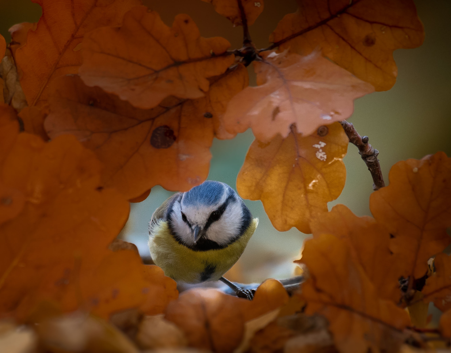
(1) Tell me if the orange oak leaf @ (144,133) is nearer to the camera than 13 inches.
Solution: Yes
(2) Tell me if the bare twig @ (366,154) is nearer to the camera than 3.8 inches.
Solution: No
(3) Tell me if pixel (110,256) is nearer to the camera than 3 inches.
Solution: No
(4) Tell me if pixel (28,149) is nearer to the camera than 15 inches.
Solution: Yes
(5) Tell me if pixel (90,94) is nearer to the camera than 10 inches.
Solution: Yes
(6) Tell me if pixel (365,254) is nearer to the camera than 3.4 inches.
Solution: No
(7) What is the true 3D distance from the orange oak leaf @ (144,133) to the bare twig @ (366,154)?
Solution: 3.8 inches
